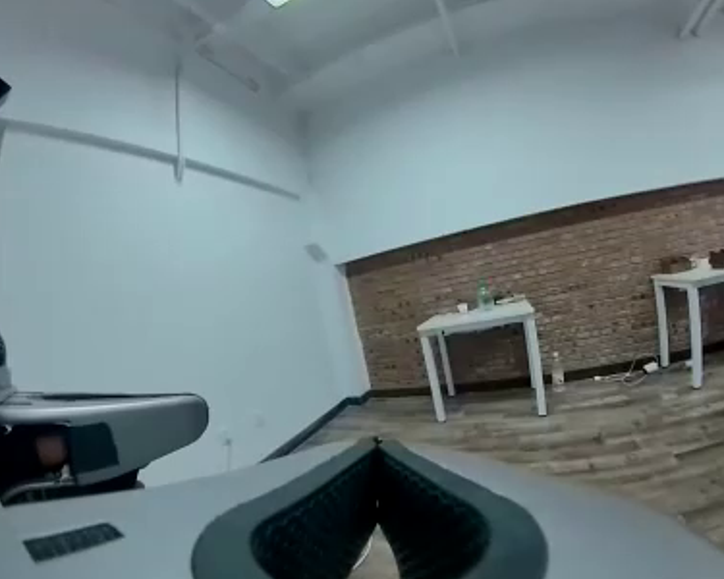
**Question:** the depth at the spot at pixel (x=402, y=147)?
[1] 8.4 ft
[2] 4.4 ft
[3] 15.8 ft
**Answer:** 1

**Question:** For this image, determine the depth of the spot at pixel (x=163, y=464).
[1] 4.2 ft
[2] 2.2 ft
**Answer:** 1

**Question:** how far away is the spot at pixel (x=626, y=139) from the camera in this shot
[1] 5.5 ft
[2] 3.2 ft
**Answer:** 1

**Question:** Estimate the distance from the camera to the spot at pixel (x=192, y=242).
[1] 5.7 ft
[2] 15.3 ft
[3] 9.3 ft
**Answer:** 1

**Question:** Measure the straight-line distance from the spot at pixel (x=626, y=139) to the spot at pixel (x=381, y=317).
[1] 5.5 ft
[2] 8.9 ft
[3] 3.4 ft
**Answer:** 2

**Question:** distance between the spot at pixel (x=385, y=58) and the spot at pixel (x=390, y=321)?
[1] 16.6 ft
[2] 11.5 ft
[3] 23.8 ft
[4] 8.0 ft
**Answer:** 4

**Question:** Distance of the spot at pixel (x=381, y=317) from the lens?
[1] 15.6 ft
[2] 9.3 ft
**Answer:** 2

**Question:** Depth reading at the spot at pixel (x=390, y=321)?
[1] 15.3 ft
[2] 9.2 ft
**Answer:** 2

